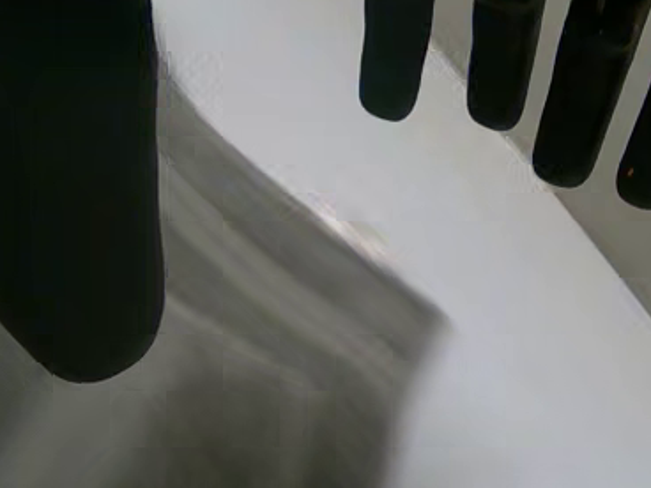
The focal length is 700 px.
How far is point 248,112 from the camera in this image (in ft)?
1.625

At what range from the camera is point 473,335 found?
1.491 ft

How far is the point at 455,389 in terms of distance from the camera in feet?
1.339

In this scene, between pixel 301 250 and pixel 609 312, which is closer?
pixel 301 250

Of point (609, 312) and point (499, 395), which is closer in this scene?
point (499, 395)

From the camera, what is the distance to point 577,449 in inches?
17.11

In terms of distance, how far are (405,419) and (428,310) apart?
0.094m

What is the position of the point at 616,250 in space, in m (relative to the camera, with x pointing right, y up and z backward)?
(0.293, -0.006, -0.681)

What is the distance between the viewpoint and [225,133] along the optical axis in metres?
0.459

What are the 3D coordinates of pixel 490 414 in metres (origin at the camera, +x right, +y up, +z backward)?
(0.100, -0.104, -0.410)

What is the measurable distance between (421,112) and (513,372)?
307 millimetres

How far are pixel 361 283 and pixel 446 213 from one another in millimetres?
154

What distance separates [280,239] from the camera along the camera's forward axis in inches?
16.37

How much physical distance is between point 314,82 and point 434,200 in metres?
0.139

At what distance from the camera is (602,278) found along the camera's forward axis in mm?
644

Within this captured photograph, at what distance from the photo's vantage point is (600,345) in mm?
545

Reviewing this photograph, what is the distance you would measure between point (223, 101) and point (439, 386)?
0.240 m

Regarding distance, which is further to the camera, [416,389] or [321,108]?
[321,108]

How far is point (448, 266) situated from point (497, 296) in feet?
0.151

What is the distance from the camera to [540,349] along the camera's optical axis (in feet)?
1.609

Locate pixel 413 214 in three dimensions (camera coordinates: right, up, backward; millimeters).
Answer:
(66, 21, -520)
